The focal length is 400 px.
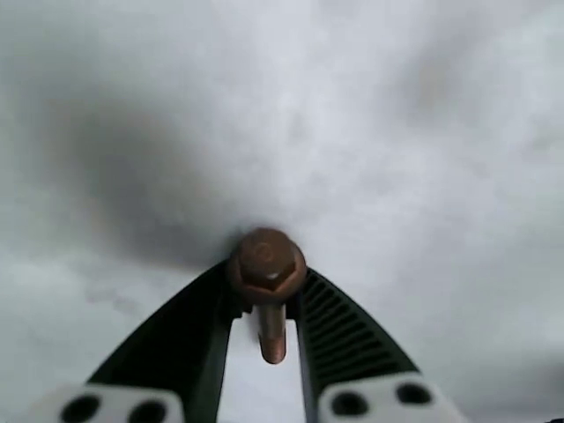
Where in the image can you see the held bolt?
(266, 263)

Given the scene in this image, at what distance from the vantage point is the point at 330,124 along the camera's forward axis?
96mm

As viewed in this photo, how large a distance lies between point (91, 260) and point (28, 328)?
5.3 centimetres

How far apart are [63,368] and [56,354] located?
14 millimetres

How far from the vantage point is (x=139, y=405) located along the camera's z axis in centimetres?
7.2

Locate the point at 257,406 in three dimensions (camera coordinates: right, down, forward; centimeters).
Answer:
(-1.3, 10.7, 22.0)

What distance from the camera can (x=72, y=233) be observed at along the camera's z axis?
12.0 cm

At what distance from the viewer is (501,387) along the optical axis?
0.684 feet

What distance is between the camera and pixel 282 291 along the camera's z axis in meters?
0.112

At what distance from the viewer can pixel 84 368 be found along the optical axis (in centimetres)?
17.9

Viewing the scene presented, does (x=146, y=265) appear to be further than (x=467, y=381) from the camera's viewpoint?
No

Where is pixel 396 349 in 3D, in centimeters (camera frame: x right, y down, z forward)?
(2.6, 3.2, 9.2)

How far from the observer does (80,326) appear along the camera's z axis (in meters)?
0.154

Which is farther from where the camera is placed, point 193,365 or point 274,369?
point 274,369

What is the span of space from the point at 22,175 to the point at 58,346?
92 millimetres

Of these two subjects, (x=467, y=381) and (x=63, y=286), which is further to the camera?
(x=467, y=381)

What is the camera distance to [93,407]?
7.3 centimetres

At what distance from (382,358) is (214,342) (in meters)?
0.040
